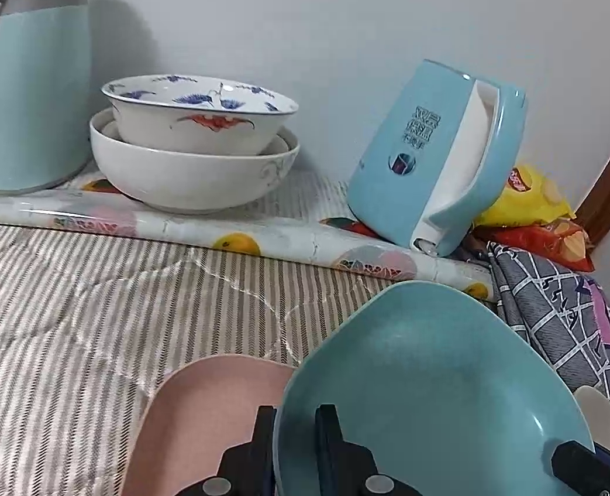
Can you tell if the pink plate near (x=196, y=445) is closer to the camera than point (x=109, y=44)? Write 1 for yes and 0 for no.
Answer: 1
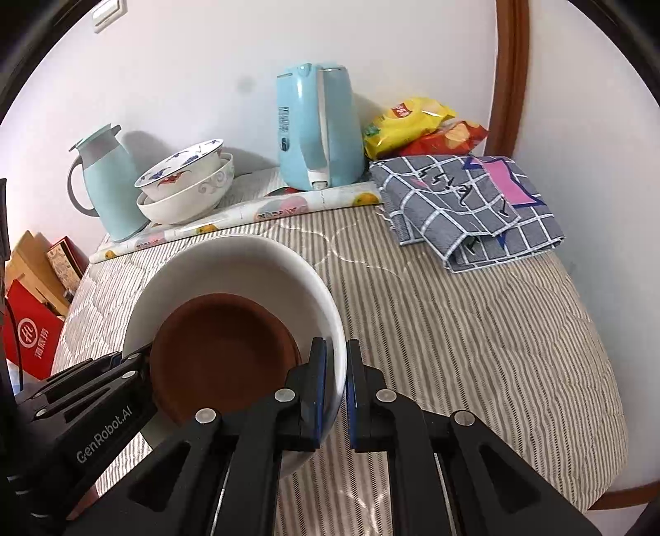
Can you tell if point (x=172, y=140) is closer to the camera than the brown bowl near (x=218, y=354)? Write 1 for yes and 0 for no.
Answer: 0
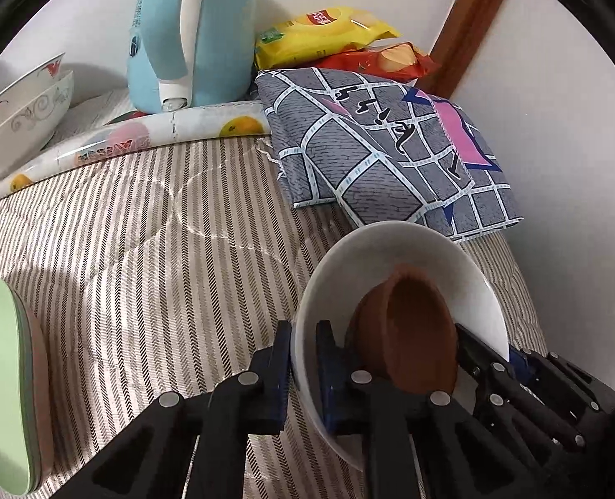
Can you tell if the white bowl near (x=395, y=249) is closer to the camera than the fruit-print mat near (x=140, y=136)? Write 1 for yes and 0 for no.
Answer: 1
